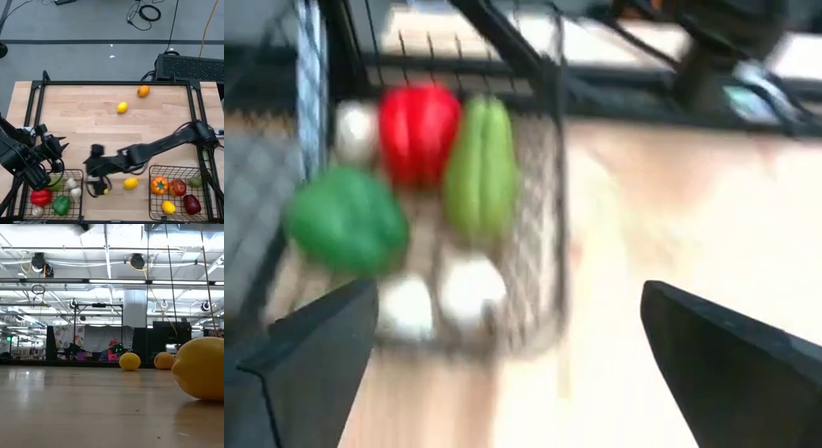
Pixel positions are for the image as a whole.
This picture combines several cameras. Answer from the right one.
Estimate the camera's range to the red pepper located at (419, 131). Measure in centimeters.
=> ~31.2 cm
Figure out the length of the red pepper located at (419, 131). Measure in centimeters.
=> ~8.6 cm
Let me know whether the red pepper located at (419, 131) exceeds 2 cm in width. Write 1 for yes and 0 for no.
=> 1
